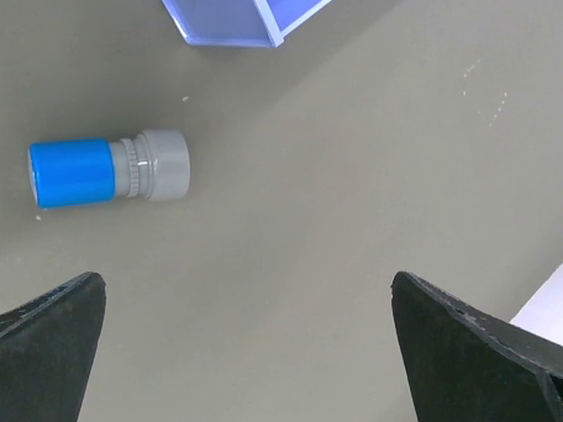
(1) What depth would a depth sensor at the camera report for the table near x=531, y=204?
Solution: The table near x=531, y=204 sits about 0.438 m away.
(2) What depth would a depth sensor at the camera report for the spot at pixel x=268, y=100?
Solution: Approximately 0.264 m.
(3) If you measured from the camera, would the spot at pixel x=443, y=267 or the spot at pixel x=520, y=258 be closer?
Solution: The spot at pixel x=443, y=267 sits closer.
